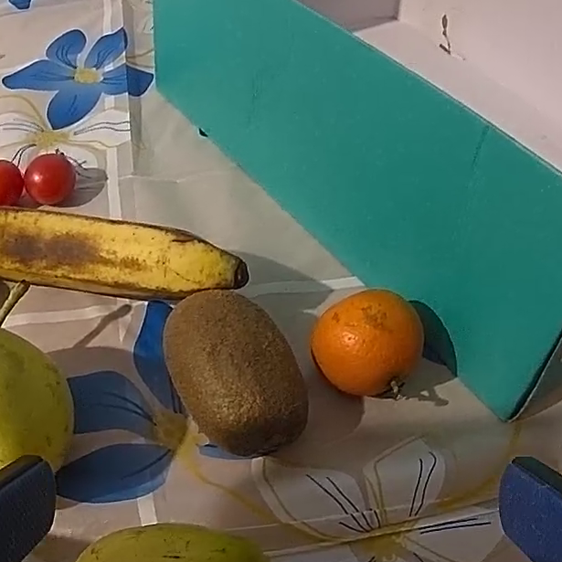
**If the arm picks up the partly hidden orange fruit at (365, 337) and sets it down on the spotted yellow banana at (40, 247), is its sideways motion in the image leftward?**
yes

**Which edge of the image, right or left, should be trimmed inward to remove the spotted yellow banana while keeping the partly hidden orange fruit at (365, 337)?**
left

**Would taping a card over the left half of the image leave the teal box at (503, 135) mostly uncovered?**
yes

